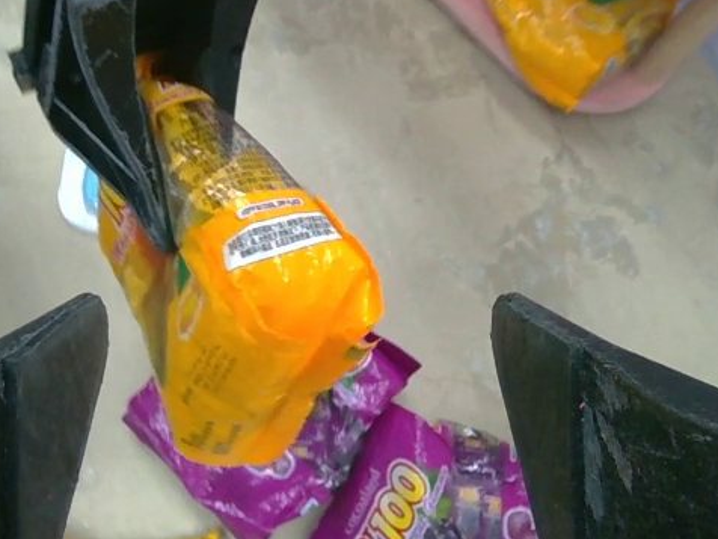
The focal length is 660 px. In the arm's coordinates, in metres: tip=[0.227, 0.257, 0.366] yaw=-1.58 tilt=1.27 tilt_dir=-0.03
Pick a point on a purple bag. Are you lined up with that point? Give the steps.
Purple bag: at (424, 527)
Spot straight below the gripper: (285, 365)
Error right in the picture ≈ 0.094 m
Error up in the picture ≈ -0.061 m
Picture right, in the arm's axes = (cos(yaw), sin(yaw)) = (cos(-1.58), sin(-1.58)) = (-0.009, -1.000)
Picture up, in the arm's axes = (-sin(yaw), cos(yaw)) = (1.000, -0.009)
Move = error right · picture right + error up · picture up = 0.094 · (-0.009, -1.000) + (-0.061) · (1.000, -0.009) = (-0.062, -0.093) m
Target = tip + move = (0.227, 0.257) + (-0.062, -0.093) = (0.165, 0.164) m
Distance to move = √((-0.062)² + (-0.093)²) = 0.112 m
Lined up (within 0.02 m)? 0.112 ≥ 0.02, so no
